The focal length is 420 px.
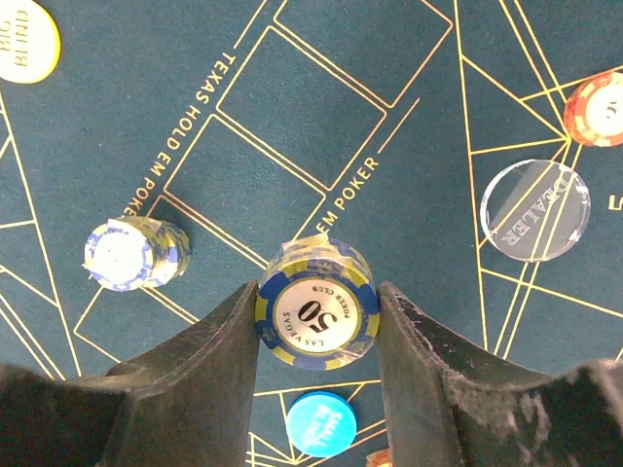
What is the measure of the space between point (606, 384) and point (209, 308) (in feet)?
0.912

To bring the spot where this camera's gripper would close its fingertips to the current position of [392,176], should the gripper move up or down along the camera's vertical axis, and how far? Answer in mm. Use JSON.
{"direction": "up", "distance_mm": 56}

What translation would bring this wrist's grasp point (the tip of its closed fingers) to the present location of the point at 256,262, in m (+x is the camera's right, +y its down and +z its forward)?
(-0.039, -0.001, 0.133)

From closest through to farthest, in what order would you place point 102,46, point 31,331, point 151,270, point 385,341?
point 385,341 < point 151,270 < point 102,46 < point 31,331

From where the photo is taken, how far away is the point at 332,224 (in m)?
0.273

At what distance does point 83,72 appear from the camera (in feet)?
0.875

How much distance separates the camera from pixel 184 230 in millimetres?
282

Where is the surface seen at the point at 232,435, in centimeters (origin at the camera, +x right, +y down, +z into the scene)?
(-1.8, 4.7, 9.7)

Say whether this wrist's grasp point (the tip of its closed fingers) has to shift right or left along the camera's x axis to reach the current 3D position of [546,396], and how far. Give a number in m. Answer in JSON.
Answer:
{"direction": "right", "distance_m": 0.021}

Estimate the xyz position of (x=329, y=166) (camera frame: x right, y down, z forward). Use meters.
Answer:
(0.011, -0.042, 0.266)

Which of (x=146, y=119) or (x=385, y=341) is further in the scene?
(x=146, y=119)

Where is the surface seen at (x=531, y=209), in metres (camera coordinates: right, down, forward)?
(0.135, -0.015, 0.256)

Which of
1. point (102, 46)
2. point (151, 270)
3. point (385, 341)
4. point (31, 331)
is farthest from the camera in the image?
point (31, 331)

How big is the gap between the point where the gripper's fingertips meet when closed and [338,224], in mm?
127

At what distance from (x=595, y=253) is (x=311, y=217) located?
0.183 metres

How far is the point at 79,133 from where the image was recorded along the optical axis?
27.4 centimetres

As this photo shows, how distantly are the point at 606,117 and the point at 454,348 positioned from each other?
0.224 meters

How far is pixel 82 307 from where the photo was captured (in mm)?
298

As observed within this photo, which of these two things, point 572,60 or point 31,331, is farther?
point 31,331

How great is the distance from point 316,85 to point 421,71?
0.209 feet

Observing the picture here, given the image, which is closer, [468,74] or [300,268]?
[300,268]

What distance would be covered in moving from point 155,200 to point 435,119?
186mm

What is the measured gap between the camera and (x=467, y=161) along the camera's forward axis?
259mm

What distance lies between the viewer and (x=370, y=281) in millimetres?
138

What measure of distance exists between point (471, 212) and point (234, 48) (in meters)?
0.179

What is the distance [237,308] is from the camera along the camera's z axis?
0.372ft

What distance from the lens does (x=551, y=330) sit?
0.275 meters
